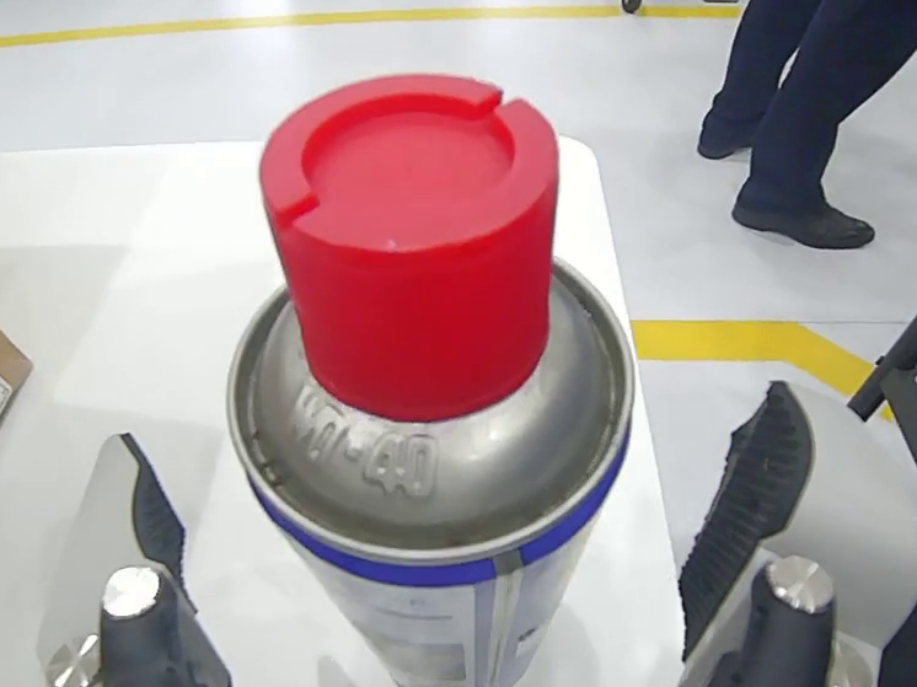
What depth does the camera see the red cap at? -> 57 millimetres
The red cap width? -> 28 millimetres
